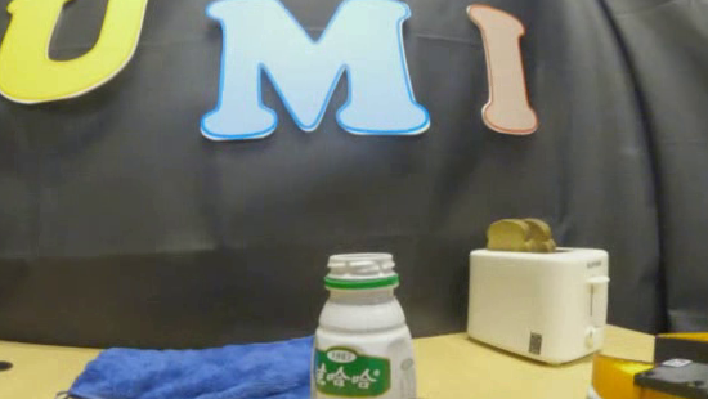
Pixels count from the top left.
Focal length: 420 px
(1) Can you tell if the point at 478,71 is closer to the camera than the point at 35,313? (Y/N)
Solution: N
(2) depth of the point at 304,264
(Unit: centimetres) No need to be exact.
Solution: 60
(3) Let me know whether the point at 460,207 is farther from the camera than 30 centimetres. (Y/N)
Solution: Y
